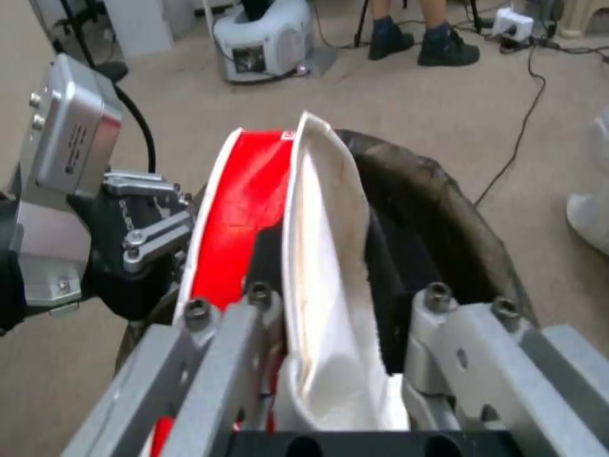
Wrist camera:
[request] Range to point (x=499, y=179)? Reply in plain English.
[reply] Seen from the camera, point (x=499, y=179) lies at a depth of 96 cm.
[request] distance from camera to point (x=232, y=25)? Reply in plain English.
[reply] Point (x=232, y=25) is at a depth of 164 cm.
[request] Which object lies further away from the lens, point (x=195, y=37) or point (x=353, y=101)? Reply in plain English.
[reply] In this photo, of point (x=195, y=37) and point (x=353, y=101), the more distant one is point (x=195, y=37).
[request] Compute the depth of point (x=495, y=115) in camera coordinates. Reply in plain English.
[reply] From the lens, point (x=495, y=115) is about 118 cm away.
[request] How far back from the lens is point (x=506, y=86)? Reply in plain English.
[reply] In this image, the depth of point (x=506, y=86) is roughly 130 cm.
